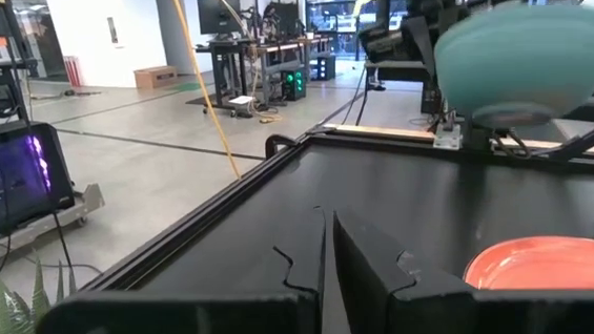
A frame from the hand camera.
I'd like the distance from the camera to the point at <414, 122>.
Close to 335.1 cm.

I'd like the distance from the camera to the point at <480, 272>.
Close to 35.3 cm.

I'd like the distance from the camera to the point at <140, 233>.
Close to 218.9 cm.

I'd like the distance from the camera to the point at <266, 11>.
Close to 495.7 cm.

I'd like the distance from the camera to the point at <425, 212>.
Close to 51.6 cm.

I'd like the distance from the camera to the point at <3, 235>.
Close to 195.1 cm.

